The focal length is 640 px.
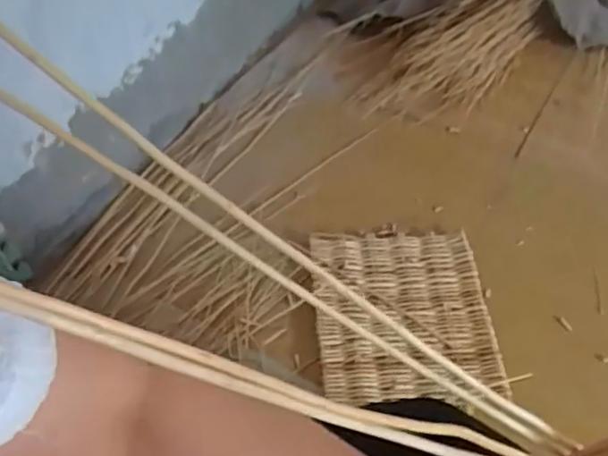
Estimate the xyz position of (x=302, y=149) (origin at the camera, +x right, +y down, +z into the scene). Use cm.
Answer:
(-0.3, -15.0, 121.9)

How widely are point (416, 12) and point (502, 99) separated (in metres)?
0.26

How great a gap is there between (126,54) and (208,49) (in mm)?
168

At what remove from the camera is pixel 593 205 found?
3.579ft

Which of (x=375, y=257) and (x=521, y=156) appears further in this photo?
(x=521, y=156)

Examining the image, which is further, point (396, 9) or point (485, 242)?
point (396, 9)

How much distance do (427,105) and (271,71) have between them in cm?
33.6

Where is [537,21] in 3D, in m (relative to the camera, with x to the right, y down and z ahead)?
(0.488, -0.430, 1.327)

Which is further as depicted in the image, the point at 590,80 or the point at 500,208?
the point at 590,80

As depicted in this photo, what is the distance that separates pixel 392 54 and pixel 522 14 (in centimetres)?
28.4

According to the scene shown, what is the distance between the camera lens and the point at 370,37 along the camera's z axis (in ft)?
4.41

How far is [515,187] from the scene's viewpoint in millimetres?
1173

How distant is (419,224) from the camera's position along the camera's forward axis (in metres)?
1.16

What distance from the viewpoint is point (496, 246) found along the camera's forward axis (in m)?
1.11

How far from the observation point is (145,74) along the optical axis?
1.08 metres

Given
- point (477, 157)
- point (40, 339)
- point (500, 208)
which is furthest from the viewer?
point (477, 157)

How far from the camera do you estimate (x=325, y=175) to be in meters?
1.21

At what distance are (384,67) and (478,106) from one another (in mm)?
208

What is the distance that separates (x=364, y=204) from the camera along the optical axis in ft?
4.12

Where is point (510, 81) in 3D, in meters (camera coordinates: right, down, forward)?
(0.426, -0.301, 1.309)

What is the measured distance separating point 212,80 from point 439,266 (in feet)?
1.80

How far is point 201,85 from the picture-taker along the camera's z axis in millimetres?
1199

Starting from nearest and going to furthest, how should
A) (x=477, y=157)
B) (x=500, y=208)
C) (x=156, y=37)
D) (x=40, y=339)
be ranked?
(x=40, y=339)
(x=156, y=37)
(x=500, y=208)
(x=477, y=157)
